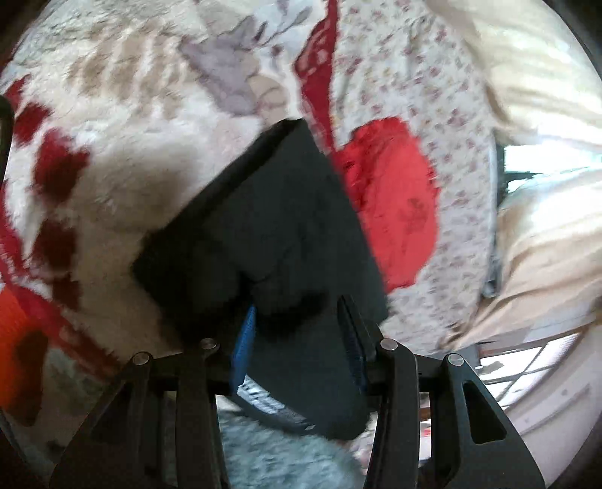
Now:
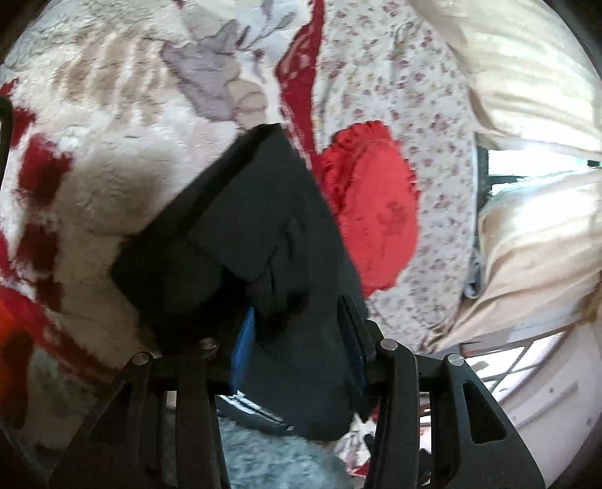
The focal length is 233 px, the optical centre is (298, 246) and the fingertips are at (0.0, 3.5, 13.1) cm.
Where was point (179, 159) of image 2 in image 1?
[202, 154]
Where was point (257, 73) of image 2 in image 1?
[276, 69]
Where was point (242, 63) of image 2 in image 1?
[261, 58]
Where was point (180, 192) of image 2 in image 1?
[204, 187]
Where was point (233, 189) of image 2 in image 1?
[252, 185]
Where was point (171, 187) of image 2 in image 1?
[195, 183]
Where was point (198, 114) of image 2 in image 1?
[220, 109]
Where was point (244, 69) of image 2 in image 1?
[263, 64]
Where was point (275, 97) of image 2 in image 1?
[295, 93]
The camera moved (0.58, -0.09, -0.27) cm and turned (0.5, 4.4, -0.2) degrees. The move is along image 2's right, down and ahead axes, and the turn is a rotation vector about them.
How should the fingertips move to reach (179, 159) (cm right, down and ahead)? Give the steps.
In image 1: (202, 154)
Lens distortion: too large to triangulate
Depth ≈ 11.6 cm
Right of the camera ≈ -6.9 cm
Down from the camera ≈ -5.0 cm
From the fingertips = (right, down, depth) − fingertips = (-6.9, -5.0, 11.6) − (0.0, 3.5, 13.1) = (-6.9, -8.5, -1.5) cm
Would the fingertips close on that exact spot? no
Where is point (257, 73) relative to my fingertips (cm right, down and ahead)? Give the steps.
In image 1: (276, 69)
Lens distortion: too large to triangulate
Depth ≈ 20.6 cm
Right of the camera ≈ -4.6 cm
Down from the camera ≈ -19.4 cm
From the fingertips = (right, down, depth) − fingertips = (-4.6, -19.4, 20.6) − (0.0, 3.5, 13.1) = (-4.6, -22.9, 7.5) cm
Would the fingertips close on that exact spot? no
